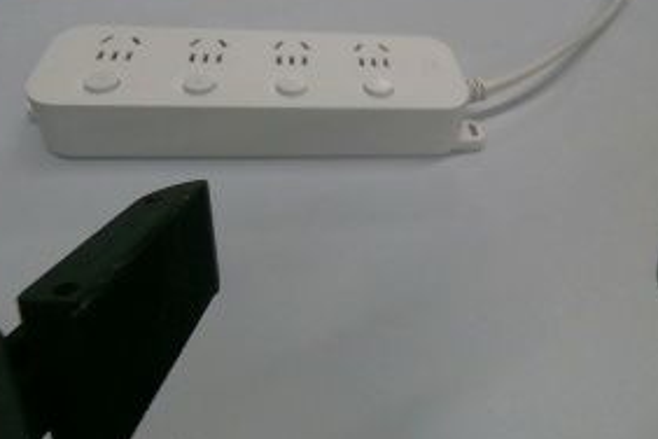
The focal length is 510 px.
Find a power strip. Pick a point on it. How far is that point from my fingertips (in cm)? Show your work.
Where the fingertips would meet: at (428, 204), depth ≈ 11.4 cm
Power strip: at (143, 92), depth ≈ 22.5 cm
Ahead = object depth − fingertip depth = 22.5 − 11.4 = 11.1 cm
Right of the fingertips ≈ -11.7 cm
Down from the fingertips ≈ -4.2 cm
Total distance = √(ahead² + right² + down²) = √(11.1² + (-11.7)² + (-4.2)²) = 16.7 cm
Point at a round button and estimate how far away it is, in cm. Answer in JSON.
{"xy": [101, 82], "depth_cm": 22.2}
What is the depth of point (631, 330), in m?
0.21
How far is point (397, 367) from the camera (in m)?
0.18
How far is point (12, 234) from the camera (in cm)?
20.3
